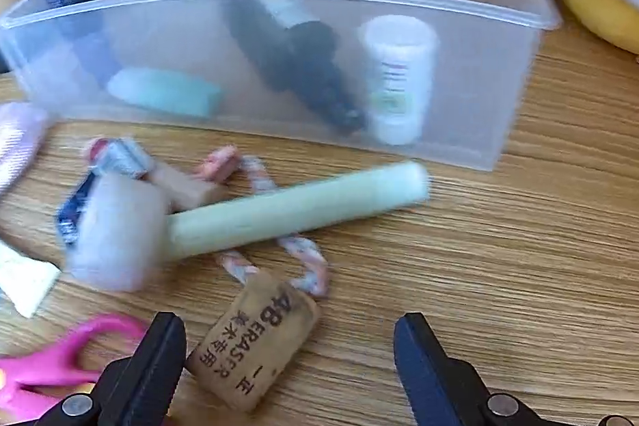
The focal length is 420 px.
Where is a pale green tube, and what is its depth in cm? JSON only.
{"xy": [361, 194], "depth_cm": 14.4}
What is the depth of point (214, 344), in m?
0.116
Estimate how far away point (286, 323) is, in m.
0.123
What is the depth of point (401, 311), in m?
0.131
